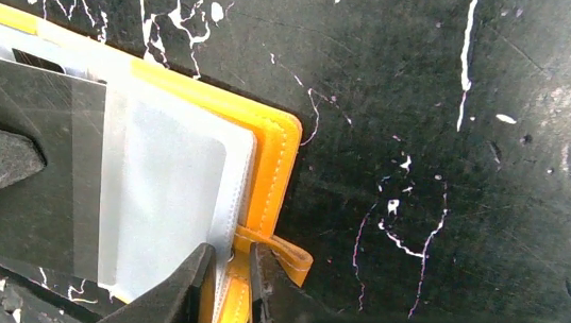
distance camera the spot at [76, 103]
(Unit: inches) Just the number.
5.8
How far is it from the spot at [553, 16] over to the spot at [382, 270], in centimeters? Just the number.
7.8
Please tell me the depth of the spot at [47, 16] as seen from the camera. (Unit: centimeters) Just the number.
15.4
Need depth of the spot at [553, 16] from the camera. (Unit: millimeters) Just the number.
102
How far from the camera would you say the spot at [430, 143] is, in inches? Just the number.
4.8
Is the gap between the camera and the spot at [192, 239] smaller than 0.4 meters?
yep
